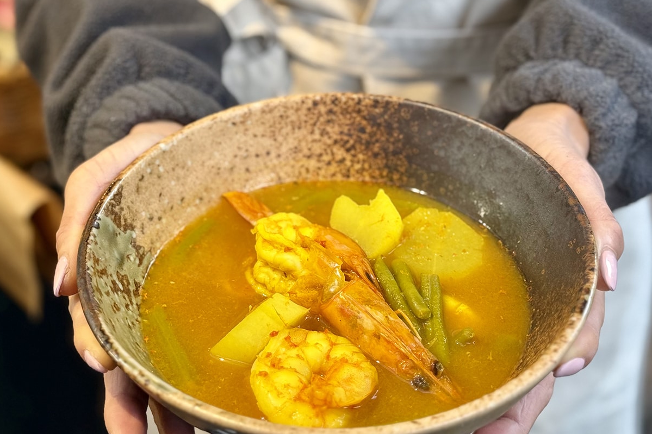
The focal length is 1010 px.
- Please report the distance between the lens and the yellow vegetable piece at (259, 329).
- 42.8 centimetres
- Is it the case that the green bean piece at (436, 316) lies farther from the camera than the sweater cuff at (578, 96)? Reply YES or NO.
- NO
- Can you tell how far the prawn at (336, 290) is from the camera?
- 43.9 centimetres
